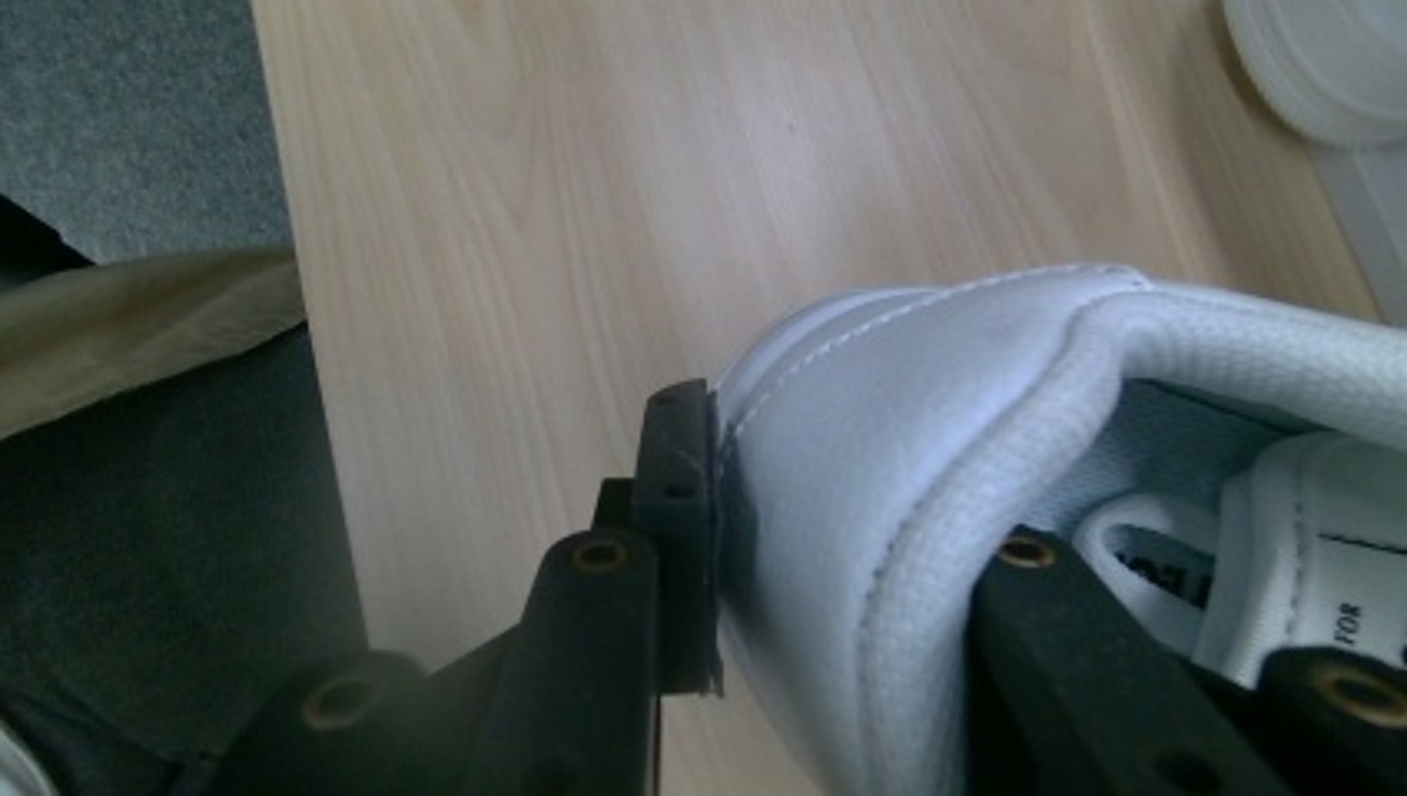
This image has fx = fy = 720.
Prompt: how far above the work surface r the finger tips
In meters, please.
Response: 0.102

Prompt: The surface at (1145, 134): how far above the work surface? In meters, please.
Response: 0.000

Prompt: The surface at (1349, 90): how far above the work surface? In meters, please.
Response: 0.033

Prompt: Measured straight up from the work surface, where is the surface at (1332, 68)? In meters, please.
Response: 0.036

